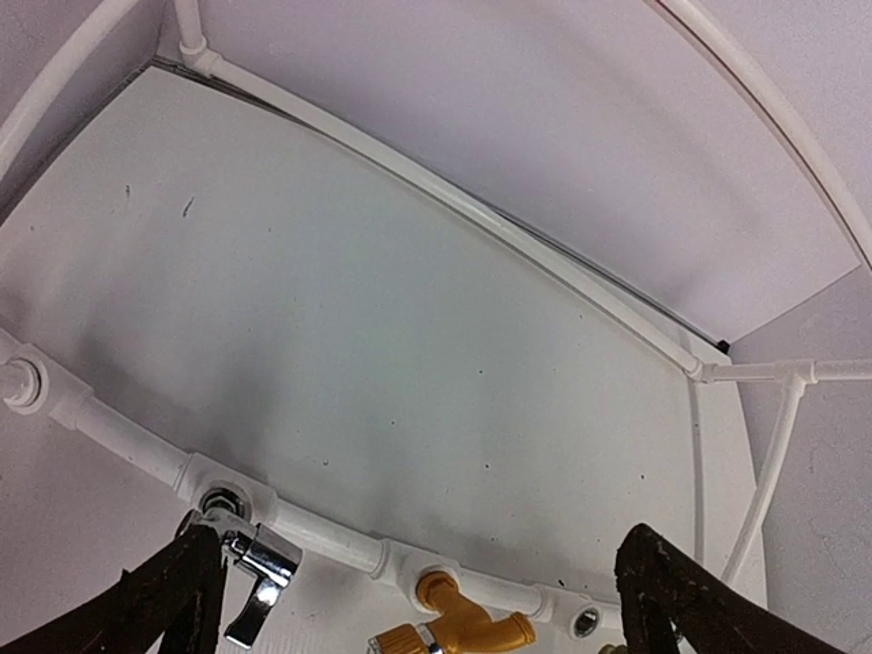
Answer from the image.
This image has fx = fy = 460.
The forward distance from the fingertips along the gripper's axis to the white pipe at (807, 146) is 19.7 cm.
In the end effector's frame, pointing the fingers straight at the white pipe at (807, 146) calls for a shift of 26.4 cm right and 9.6 cm up.
